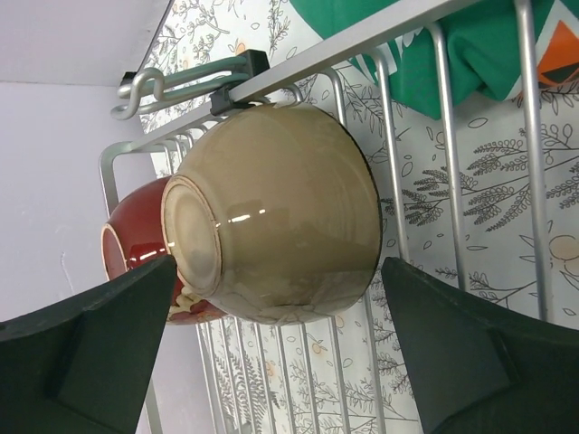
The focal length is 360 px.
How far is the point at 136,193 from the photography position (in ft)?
0.778

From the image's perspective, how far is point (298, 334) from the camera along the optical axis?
27.7 centimetres

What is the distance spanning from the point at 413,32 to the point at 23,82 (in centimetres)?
48.4

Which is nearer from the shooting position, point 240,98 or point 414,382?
point 414,382

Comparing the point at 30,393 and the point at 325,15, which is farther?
the point at 325,15

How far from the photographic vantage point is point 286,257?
0.129m

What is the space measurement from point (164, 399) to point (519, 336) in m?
0.437

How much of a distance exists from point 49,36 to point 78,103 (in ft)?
0.326

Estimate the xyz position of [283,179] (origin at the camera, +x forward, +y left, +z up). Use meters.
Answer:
(0.129, 0.000, 0.015)

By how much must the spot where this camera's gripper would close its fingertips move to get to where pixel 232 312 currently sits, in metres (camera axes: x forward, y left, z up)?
(0.003, 0.020, -0.022)

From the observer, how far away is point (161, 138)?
24.9cm

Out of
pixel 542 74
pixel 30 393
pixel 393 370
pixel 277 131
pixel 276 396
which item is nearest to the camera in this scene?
pixel 30 393

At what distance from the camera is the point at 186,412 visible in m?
0.424

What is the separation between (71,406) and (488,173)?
0.547ft

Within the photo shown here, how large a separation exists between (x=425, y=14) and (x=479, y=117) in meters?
0.073

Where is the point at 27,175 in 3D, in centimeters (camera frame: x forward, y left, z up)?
(40.1, 29.1, 5.1)

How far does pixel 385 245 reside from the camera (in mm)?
199

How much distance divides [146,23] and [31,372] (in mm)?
420

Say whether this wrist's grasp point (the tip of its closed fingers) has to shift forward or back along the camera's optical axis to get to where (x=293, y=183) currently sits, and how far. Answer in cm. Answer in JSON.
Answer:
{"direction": "back", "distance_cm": 2.0}

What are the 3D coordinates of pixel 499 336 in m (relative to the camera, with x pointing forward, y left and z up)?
(0.072, -0.044, -0.024)

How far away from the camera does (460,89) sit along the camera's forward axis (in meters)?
0.117

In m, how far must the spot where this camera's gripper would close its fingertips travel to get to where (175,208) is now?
0.051

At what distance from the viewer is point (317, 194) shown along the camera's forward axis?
130 mm

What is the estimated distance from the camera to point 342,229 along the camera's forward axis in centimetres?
13.2

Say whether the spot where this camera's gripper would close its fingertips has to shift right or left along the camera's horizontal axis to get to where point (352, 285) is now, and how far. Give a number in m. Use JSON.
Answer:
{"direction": "right", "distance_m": 0.030}

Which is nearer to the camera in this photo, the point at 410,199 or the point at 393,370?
the point at 410,199

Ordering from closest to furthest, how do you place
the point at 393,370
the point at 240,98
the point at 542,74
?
1. the point at 542,74
2. the point at 240,98
3. the point at 393,370
